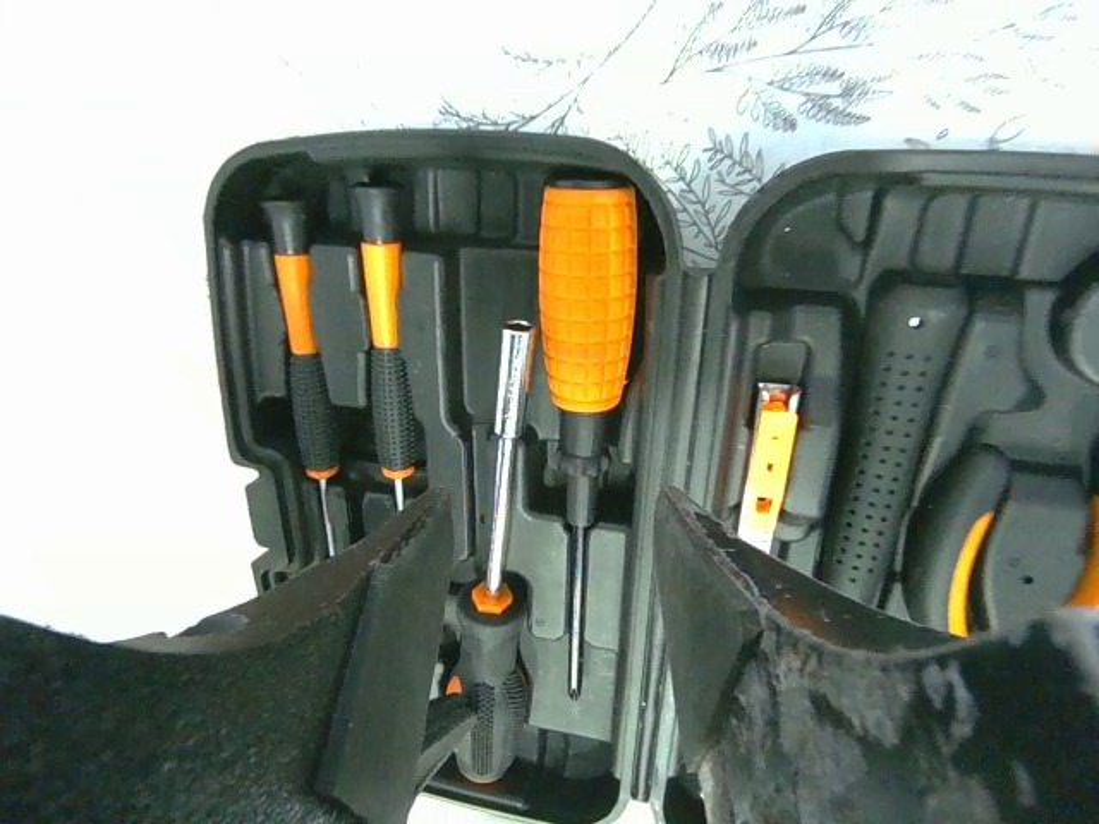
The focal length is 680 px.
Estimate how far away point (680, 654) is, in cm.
12.0
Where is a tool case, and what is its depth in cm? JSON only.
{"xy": [910, 287], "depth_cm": 17.3}
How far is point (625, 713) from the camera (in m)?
0.232
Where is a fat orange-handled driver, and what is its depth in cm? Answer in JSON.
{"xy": [589, 213], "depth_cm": 17.3}
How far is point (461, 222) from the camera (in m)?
0.193
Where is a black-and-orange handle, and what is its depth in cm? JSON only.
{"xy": [390, 390], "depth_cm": 20.9}
